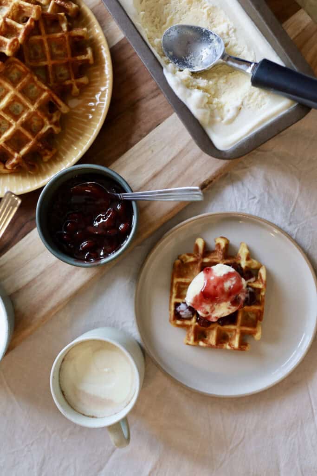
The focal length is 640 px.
Query: If I'm looking through this camera, how far away is the waffle at pixel (x=229, y=323)? Measure in cm.
Result: 66.0 cm, roughly.
Query: Next, the distance between the cream in mug at pixel (x=97, y=378) and the scoop of ice cream at pixel (x=216, y=292). Measure in cm.
Result: Estimated: 15.5 cm.
Query: Estimate how far from the lens the gray ceramic bowl at pixel (x=46, y=202) is. Measure in cm.
Result: I'd estimate 62.2 cm.
Query: how far between the white mug at pixel (x=117, y=419) and the spoon in bowl at pixel (x=142, y=195)
Measure in cm.
Result: Approximately 22.5 cm.
Query: the depth at the spoon in bowl at pixel (x=142, y=195)? Measure in cm.
Result: It's 61.5 cm away.
Query: So how far away from us is the white mug at pixel (x=117, y=419) in this picture? Measure in cm.
Result: Depth: 63.9 cm.
Query: From where this photo was taken, how far away is the cream in mug at pixel (x=97, y=378)? Measure in cm.
Result: About 66.2 cm.
